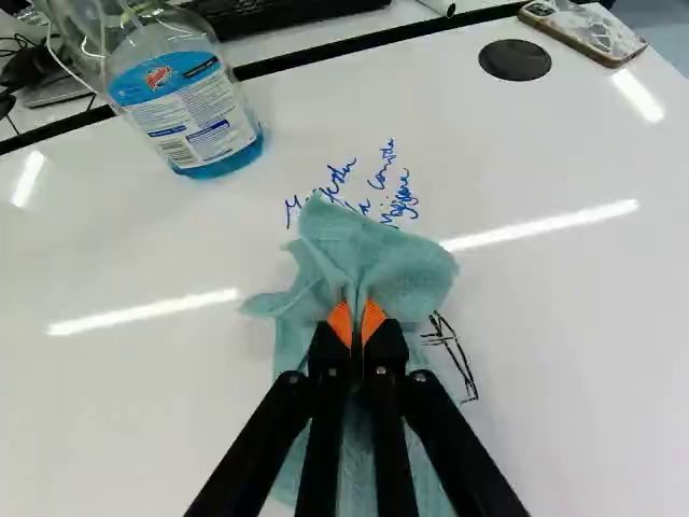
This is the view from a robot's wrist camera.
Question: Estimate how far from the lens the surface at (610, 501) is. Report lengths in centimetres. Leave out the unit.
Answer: 15.9

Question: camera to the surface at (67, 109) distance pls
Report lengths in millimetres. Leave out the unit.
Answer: 381

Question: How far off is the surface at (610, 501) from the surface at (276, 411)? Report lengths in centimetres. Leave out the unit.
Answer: 23.0

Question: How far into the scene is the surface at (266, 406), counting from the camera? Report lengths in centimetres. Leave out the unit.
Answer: 11.0

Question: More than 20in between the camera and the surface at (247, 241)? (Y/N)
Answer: N.

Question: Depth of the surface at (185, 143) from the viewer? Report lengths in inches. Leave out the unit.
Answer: 10.0

